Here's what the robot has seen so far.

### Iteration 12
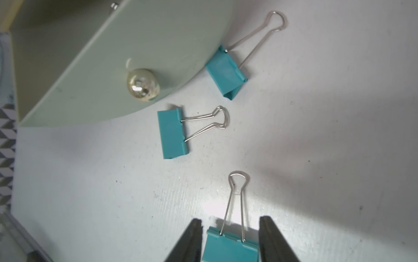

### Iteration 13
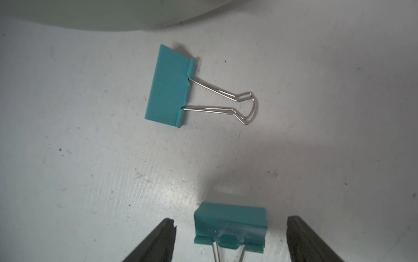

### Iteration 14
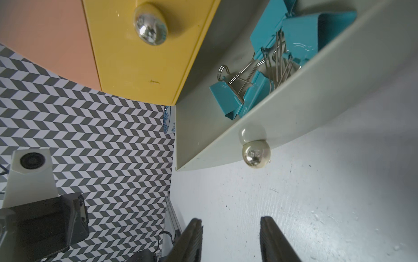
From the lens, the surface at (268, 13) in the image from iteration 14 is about 0.117 metres away.
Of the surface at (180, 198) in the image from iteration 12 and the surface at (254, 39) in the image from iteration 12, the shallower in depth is the surface at (254, 39) in the image from iteration 12.
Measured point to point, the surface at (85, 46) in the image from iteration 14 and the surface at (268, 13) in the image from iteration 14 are 0.148 metres apart.
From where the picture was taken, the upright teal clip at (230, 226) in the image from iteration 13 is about 0.095 metres away.
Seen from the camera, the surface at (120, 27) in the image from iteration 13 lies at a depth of 0.125 metres.
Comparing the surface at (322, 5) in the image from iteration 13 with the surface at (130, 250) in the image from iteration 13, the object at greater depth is the surface at (130, 250) in the image from iteration 13.
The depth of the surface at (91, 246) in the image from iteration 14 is 0.588 metres.
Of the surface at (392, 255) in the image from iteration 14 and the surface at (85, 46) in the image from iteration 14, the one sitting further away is the surface at (85, 46) in the image from iteration 14.
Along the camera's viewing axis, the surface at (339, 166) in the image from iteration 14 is 0.106 metres out.
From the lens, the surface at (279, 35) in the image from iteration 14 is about 0.117 metres away.
